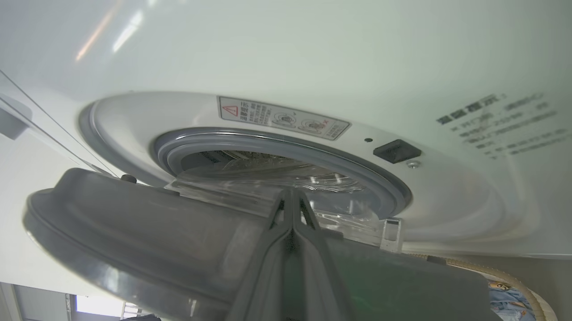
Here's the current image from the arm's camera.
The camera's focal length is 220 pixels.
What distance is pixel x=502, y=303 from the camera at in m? 0.351 m.
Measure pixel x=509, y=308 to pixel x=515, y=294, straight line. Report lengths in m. 0.025 m.
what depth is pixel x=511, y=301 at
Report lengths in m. 0.341 m.
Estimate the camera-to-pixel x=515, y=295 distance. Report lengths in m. 0.341 m.
